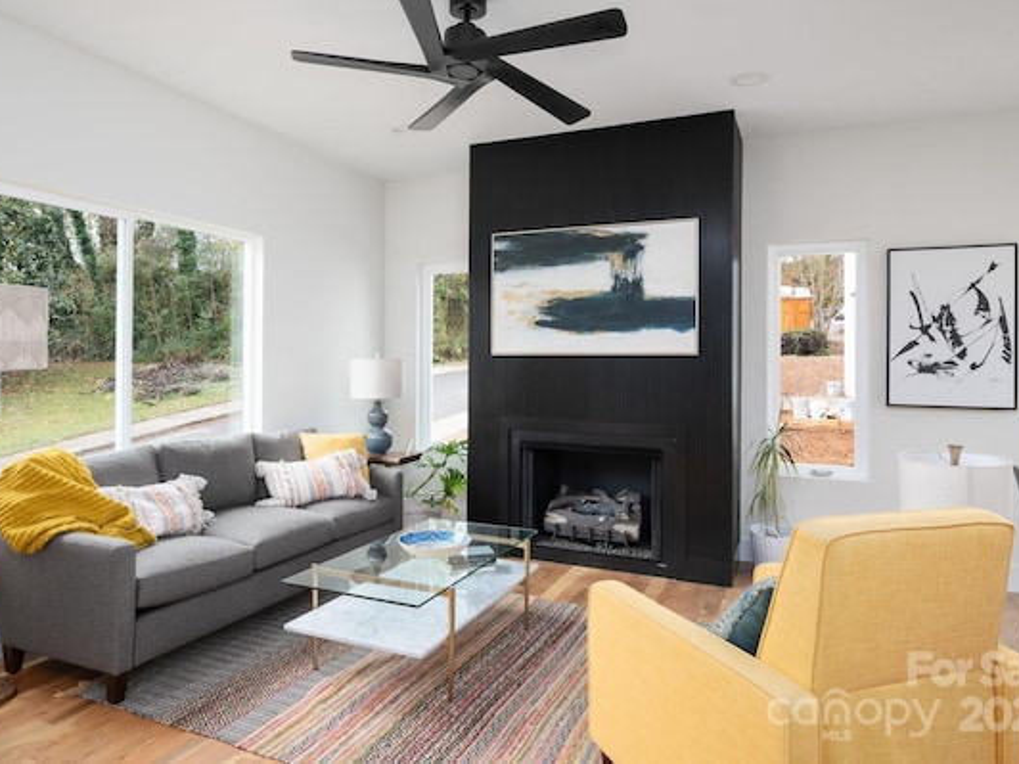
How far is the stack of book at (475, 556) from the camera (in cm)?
297.5
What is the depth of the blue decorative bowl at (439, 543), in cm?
304.3
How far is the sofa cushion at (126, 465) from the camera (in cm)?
329.5
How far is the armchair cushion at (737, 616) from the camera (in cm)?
169.1
